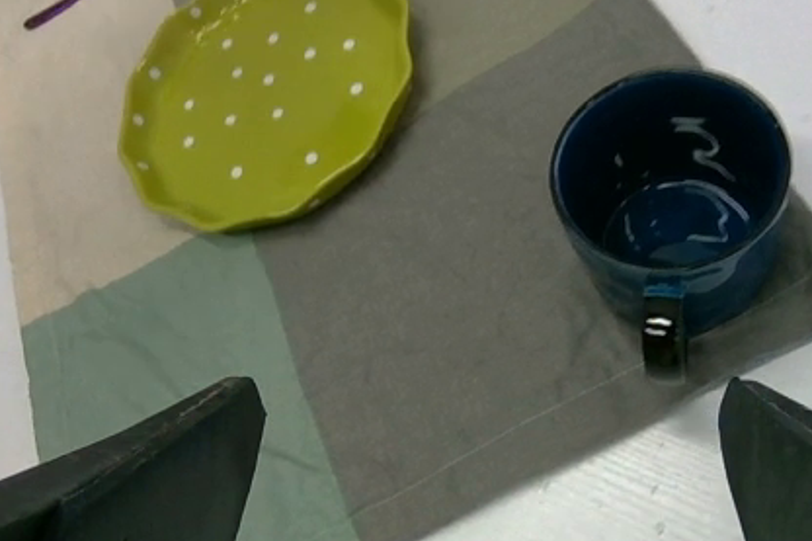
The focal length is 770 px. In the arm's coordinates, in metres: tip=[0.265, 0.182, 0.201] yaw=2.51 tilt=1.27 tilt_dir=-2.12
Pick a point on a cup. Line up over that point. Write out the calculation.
Cup: at (674, 192)
Where the gripper would land: (620, 515)
Error right in the picture ≈ 0.036 m
Error up in the picture ≈ 0.144 m
Picture right, in the arm's axes = (cos(yaw), sin(yaw)) = (cos(2.51), sin(2.51)) = (-0.807, 0.590)
Picture up, in the arm's axes = (-sin(yaw), cos(yaw)) = (-0.590, -0.807)
Move = error right · picture right + error up · picture up = 0.036 · (-0.807, 0.590) + 0.144 · (-0.590, -0.807) = (-0.114, -0.095) m
Goal = tip + move = (0.265, 0.182) + (-0.114, -0.095) = (0.151, 0.087) m
Distance to move = √((-0.114)² + (-0.095)²) = 0.148 m
Lined up before the move (within 0.02 m)? 0.148 ≥ 0.02, so no
